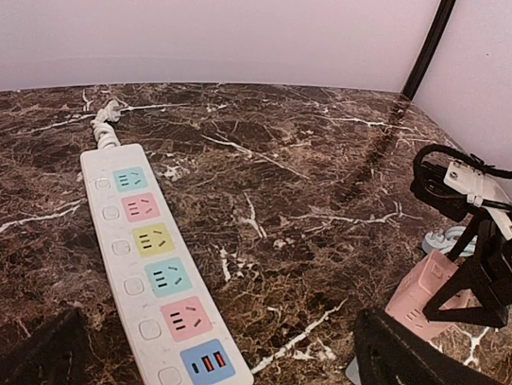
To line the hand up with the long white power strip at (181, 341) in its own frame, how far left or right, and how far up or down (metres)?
Left by 0.030 m, down by 0.133 m.
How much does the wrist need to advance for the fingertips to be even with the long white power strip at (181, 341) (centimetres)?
8.4 cm.
